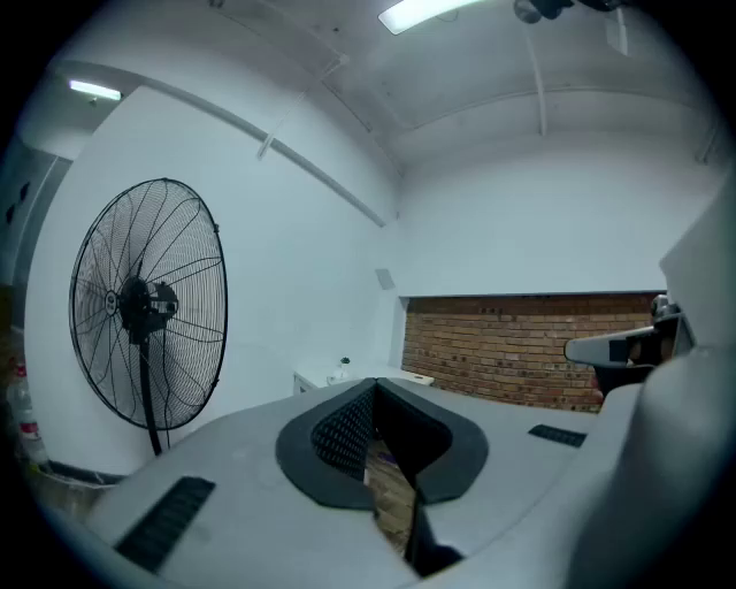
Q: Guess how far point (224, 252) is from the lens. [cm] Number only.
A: 69.5
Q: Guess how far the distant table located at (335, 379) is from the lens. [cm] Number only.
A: 86.9
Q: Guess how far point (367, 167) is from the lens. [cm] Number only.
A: 143.2
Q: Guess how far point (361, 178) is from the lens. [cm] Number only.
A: 137.6
